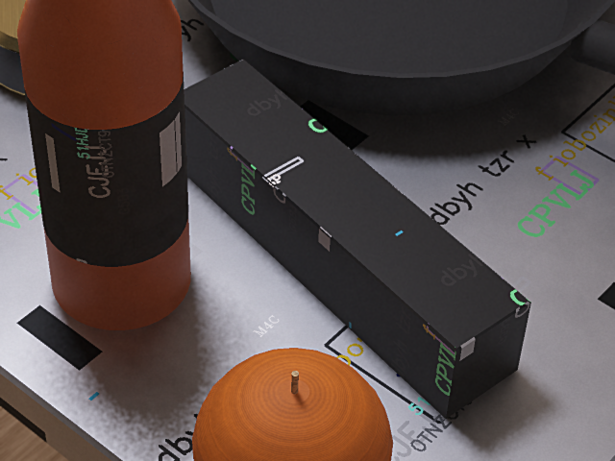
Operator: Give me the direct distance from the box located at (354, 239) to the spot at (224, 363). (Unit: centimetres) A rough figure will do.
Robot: About 7 centimeters.
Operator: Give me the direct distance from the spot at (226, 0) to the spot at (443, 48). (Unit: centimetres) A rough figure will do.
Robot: About 11 centimeters.
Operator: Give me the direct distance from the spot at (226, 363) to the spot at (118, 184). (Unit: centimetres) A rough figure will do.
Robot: About 10 centimeters.
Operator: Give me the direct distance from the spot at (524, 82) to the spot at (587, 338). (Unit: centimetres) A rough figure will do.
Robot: About 16 centimeters.
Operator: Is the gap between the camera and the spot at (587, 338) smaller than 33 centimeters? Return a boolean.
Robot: False
